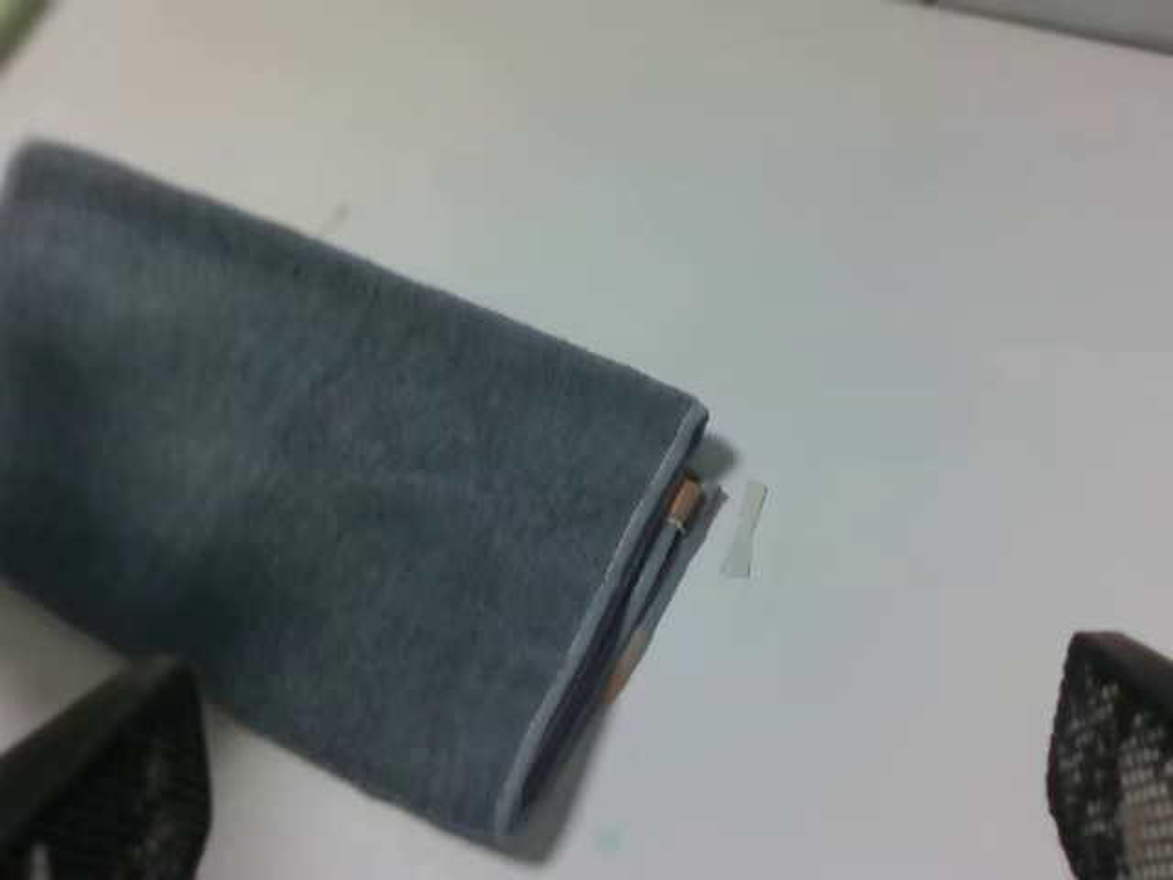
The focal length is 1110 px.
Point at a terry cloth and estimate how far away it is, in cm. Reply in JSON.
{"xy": [299, 472], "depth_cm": 43.5}
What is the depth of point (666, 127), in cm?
51.4
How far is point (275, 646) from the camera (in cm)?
40.9
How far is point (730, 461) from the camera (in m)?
0.44
